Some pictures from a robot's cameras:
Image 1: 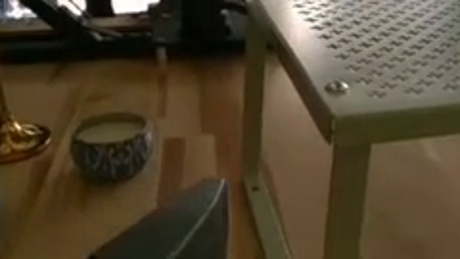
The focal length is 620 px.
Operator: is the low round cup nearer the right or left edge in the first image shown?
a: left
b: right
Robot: a
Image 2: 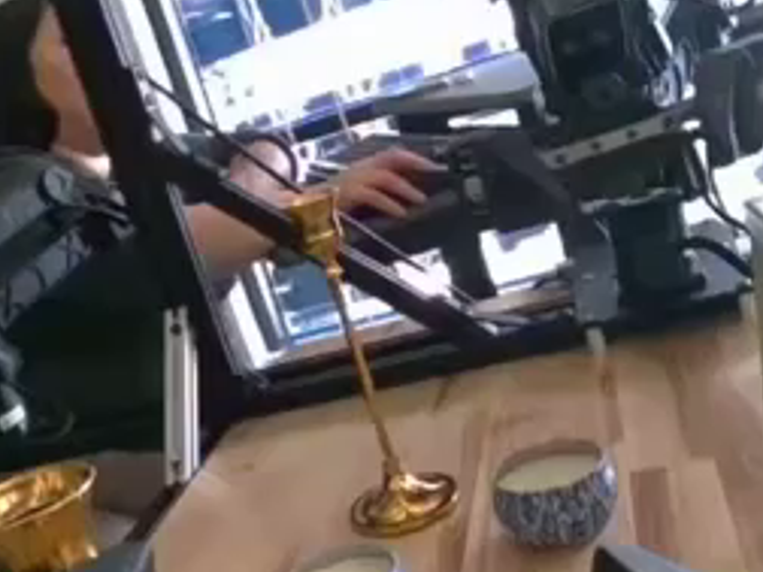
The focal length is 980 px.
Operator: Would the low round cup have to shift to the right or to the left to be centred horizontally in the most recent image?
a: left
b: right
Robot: a
